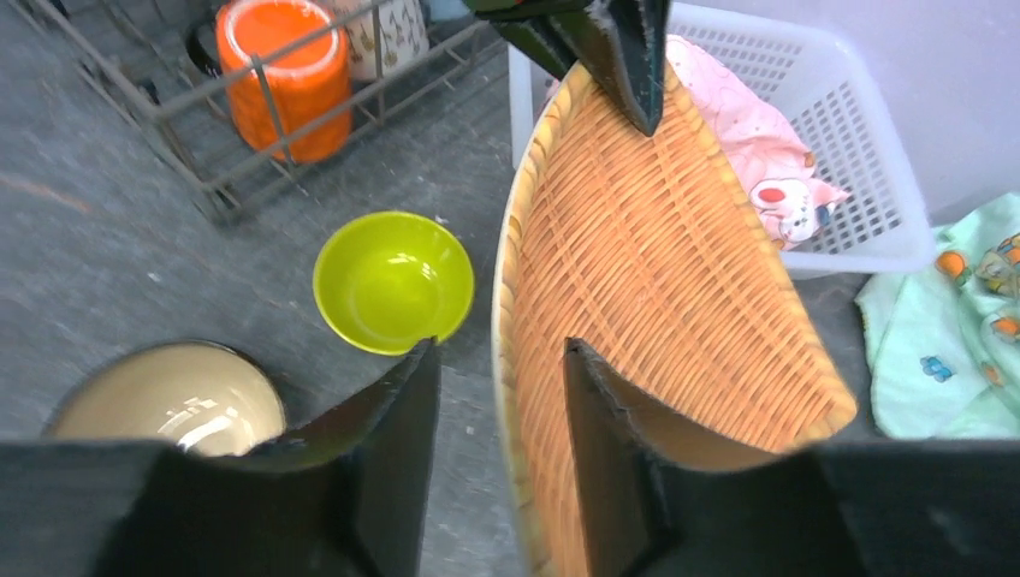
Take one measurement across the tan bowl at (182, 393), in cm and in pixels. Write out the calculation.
Real size ~ 11.2 cm
Edge pixels: (82, 385), (282, 407)
Size in pixels = sqrt((282 - 82)**2 + (407 - 385)**2) = 201 px
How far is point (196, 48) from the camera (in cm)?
37.8
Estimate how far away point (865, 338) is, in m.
0.490
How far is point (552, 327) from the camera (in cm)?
19.9
